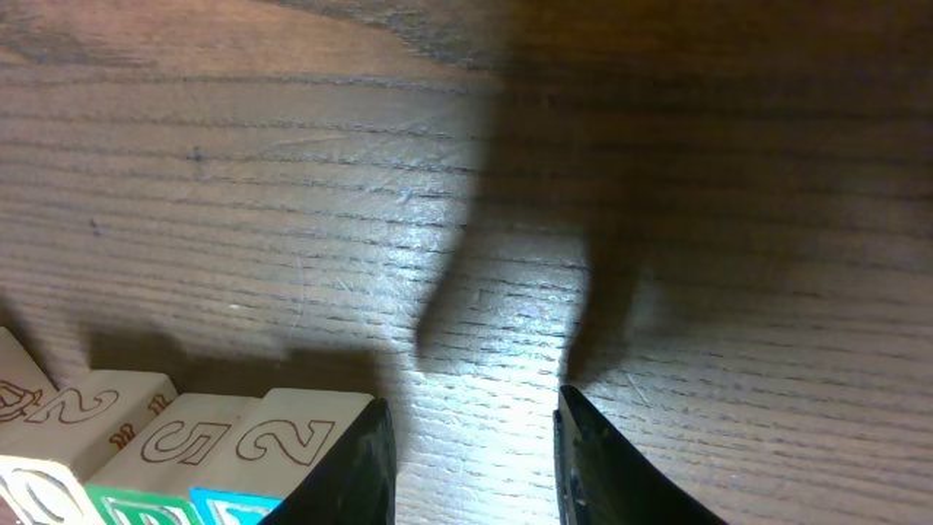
> Determine the displacement, expressed in the gripper frame, that brings the fingertips to the blue-edged block at [222, 502].
1.9 in left, 0.5 in down and 0.2 in back.
> vertical gripper-frame offset to the cube at [73, 435]?
0.5 in down.
> How far does the hand need to go straight ahead to be even with the cube at [73, 435]?
0.4 in.
